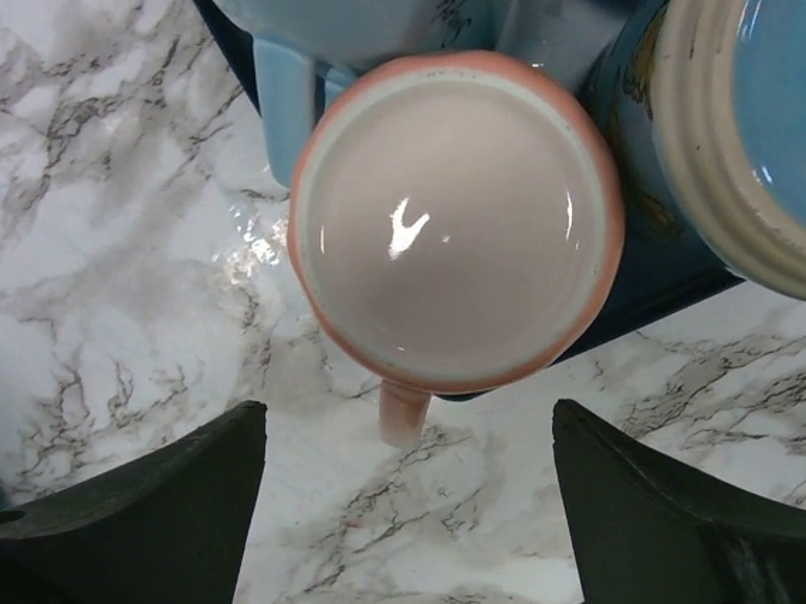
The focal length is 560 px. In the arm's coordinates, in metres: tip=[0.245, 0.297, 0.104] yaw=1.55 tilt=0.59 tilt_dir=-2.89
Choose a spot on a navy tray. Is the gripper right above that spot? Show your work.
Navy tray: pixel (661, 280)
Spot straight below the gripper: (412, 407)
Error right in the image ≈ 0.081 m
Error up in the image ≈ 0.022 m
Image right, in the arm's axes = (cos(yaw), sin(yaw)) = (cos(1.55), sin(1.55)) = (0.021, 1.000)
Image up, in the arm's axes = (-sin(yaw), cos(yaw)) = (-1.000, 0.021)
Move = error right · image right + error up · image up = 0.081 · (0.021, 1.000) + 0.022 · (-1.000, 0.021) = (-0.020, 0.081) m
Target = tip + move = (0.245, 0.297) + (-0.020, 0.081) = (0.225, 0.378) m
Distance to move = √((-0.020)² + 0.081²) = 0.083 m
Lined up (within 0.02 m)? 0.083 ≥ 0.02, so no
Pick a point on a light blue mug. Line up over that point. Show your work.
Light blue mug: pixel (315, 46)
Spot straight below the gripper: (412, 407)
Error right in the image ≈ -0.018 m
Error up in the image ≈ 0.090 m
Image right, in the arm's axes = (cos(yaw), sin(yaw)) = (cos(1.55), sin(1.55)) = (0.021, 1.000)
Image up, in the arm's axes = (-sin(yaw), cos(yaw)) = (-1.000, 0.021)
Move = error right · image right + error up · image up = -0.018 · (0.021, 1.000) + 0.090 · (-1.000, 0.021) = (-0.090, -0.016) m
Target = tip + move = (0.245, 0.297) + (-0.090, -0.016) = (0.155, 0.281) m
Distance to move = √((-0.090)² + (-0.016)²) = 0.091 m
Lined up before the move (within 0.02 m)? 0.091 ≥ 0.02, so no
